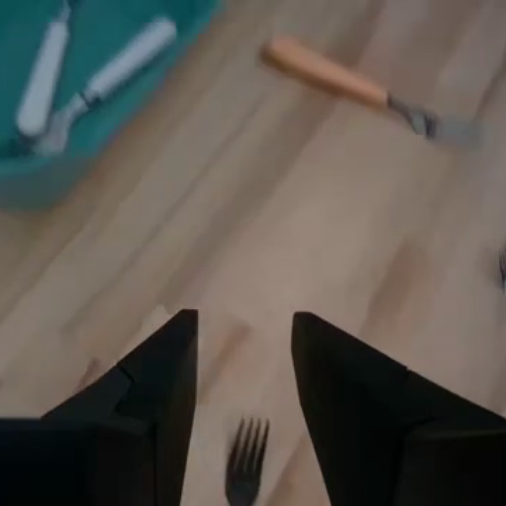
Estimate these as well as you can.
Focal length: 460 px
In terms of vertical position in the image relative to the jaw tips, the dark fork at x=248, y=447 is further down.
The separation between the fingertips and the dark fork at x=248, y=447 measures 221 millimetres.
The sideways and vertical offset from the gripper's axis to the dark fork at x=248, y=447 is 13 millimetres to the right and 167 millimetres down.
